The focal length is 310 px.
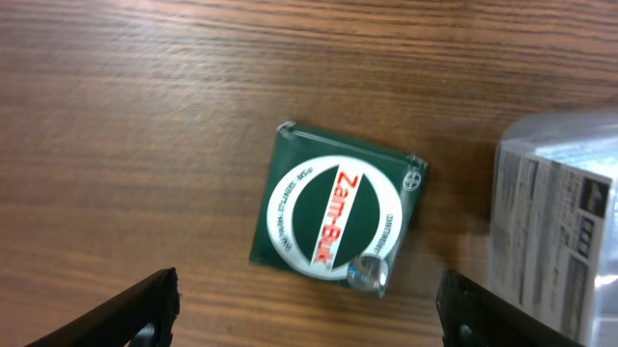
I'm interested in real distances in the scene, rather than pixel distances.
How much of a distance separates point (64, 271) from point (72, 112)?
0.091 metres

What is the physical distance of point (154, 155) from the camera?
0.514 ft

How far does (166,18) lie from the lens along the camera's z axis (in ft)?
0.463

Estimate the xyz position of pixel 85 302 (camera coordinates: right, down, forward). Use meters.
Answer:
(-0.130, 0.074, 0.179)

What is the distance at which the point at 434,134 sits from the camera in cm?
14.7

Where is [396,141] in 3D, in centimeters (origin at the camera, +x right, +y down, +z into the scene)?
(4.1, -1.6, 14.8)

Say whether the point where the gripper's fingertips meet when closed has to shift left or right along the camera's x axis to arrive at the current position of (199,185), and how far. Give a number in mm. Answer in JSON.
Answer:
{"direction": "left", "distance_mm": 55}

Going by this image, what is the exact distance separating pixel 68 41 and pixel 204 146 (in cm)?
7.9

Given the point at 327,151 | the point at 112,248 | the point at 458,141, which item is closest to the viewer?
the point at 327,151

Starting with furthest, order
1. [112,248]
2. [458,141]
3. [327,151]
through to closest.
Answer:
[112,248], [458,141], [327,151]

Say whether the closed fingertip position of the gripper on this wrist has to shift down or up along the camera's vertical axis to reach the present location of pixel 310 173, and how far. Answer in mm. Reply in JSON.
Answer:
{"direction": "up", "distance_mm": 34}

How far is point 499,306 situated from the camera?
2.70 inches

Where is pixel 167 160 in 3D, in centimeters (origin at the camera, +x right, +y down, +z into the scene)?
(-7.1, -0.7, 15.7)

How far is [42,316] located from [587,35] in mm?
316

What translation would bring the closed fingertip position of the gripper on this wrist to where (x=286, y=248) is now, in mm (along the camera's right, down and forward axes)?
(-9, -1, 42)

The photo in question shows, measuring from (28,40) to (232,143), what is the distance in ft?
0.351

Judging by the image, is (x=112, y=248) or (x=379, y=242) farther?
(x=112, y=248)

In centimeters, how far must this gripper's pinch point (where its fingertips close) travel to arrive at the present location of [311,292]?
8.0

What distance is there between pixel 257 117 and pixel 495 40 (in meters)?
0.112

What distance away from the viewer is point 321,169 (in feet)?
0.414

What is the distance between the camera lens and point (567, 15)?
132 mm

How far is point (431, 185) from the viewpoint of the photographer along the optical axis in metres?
0.152

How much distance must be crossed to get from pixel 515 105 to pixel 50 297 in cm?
26.7

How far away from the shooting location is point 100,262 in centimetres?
17.2

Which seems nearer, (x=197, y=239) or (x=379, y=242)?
(x=379, y=242)

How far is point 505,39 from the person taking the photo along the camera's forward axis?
13.5 centimetres

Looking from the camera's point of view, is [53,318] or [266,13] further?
[53,318]
